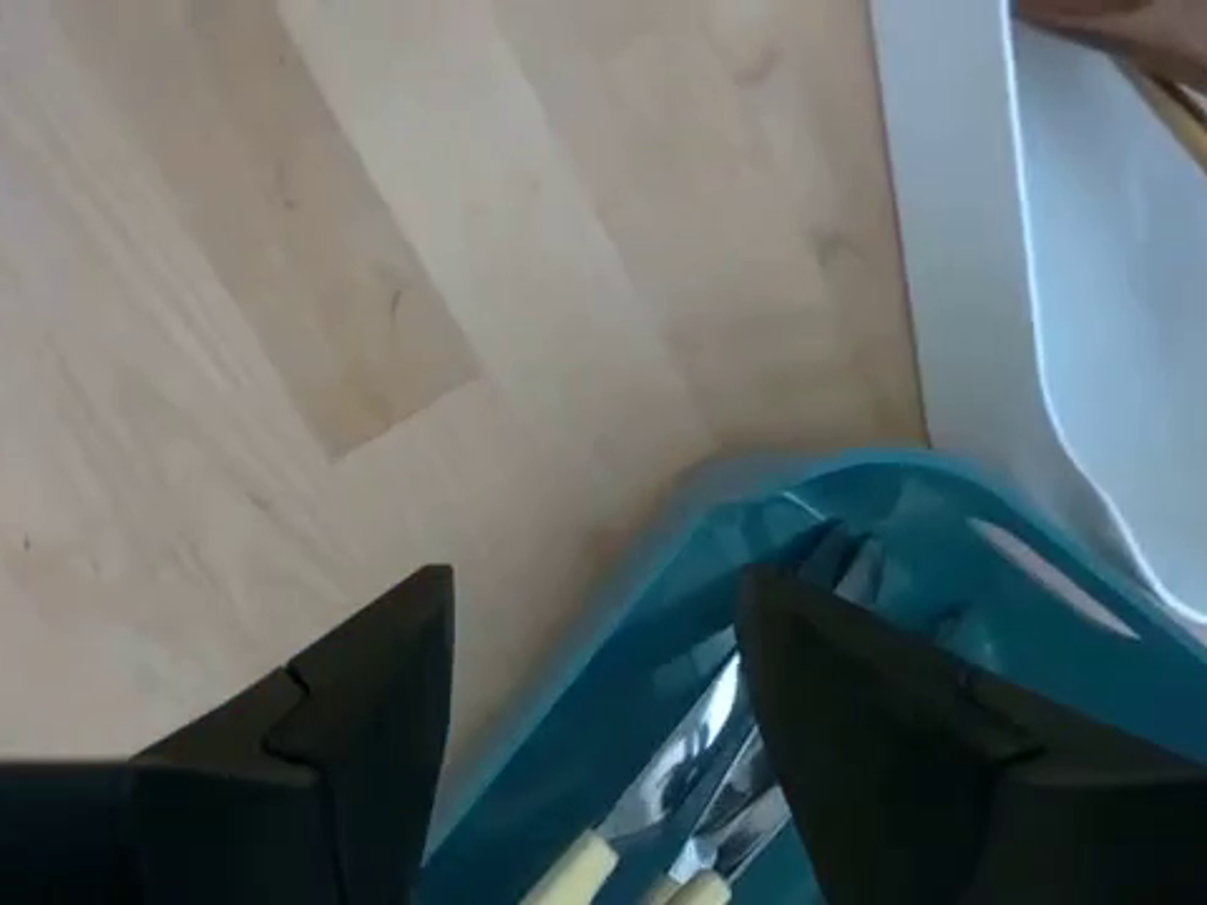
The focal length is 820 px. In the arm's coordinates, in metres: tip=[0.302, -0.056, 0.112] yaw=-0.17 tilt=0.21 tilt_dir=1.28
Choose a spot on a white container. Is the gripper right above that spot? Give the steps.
White container: at (1117, 315)
Going straight down, the gripper lands at: (549, 460)
Offset right in the image ≈ 0.156 m
Offset up in the image ≈ 0.040 m
Image right, in the arm's axes = (cos(yaw), sin(yaw)) = (cos(-0.17), sin(-0.17)) = (0.986, -0.169)
Image up, in the arm's axes = (-sin(yaw), cos(yaw)) = (0.169, 0.986)
Move = offset right × image right + offset up × image up = 0.156 × (0.986, -0.169) + 0.040 × (0.169, 0.986) = (0.161, 0.013) m
Target = tip + move = (0.302, -0.056) + (0.161, 0.013) = (0.463, -0.043) m
Length of the move = √(0.161² + 0.013²) = 0.162 m
Lined up (within 0.02 m)? 0.162 ≥ 0.02, so no
